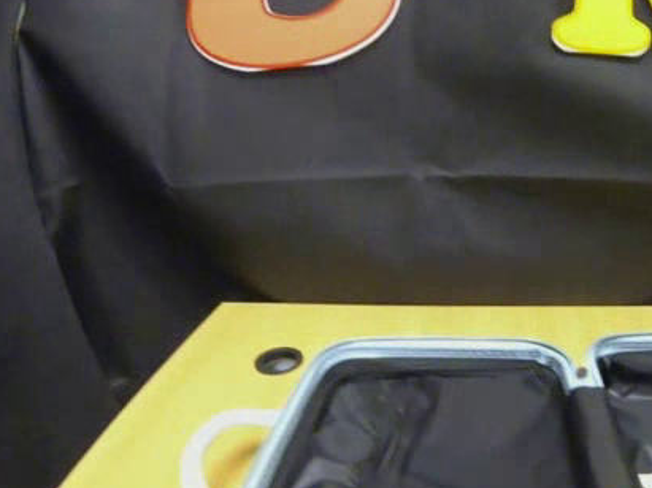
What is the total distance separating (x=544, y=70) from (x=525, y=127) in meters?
0.076

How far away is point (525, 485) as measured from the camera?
0.266 m

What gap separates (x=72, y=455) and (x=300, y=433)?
1.732 feet

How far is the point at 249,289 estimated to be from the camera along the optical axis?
26.95 inches

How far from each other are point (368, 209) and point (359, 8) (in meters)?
0.268

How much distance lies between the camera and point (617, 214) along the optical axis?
50.4 centimetres

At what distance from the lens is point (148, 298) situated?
2.393 feet

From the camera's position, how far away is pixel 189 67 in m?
0.599

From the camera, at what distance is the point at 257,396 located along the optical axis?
0.460 m

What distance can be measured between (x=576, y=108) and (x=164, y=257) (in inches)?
22.49

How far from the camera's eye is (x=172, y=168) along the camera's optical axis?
63.9 centimetres

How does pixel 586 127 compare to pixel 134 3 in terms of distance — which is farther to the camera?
pixel 134 3

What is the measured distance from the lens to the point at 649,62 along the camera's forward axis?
437 millimetres

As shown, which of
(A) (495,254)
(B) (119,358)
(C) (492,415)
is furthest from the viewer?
(B) (119,358)

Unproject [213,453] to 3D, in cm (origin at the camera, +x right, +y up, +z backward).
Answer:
(-10.4, -18.8, -38.3)

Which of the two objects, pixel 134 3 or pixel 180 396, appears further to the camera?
pixel 134 3

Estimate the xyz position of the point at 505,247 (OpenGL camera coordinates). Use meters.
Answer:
(0.206, -0.003, -0.560)

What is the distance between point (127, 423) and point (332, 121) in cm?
41.6

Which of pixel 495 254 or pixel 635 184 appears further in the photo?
pixel 495 254

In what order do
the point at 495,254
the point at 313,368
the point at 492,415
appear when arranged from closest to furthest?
the point at 492,415
the point at 313,368
the point at 495,254

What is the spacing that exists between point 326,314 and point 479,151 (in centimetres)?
28.3

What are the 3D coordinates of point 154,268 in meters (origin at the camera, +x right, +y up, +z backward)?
(-0.253, -0.033, -0.713)

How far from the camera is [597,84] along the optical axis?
1.523 ft
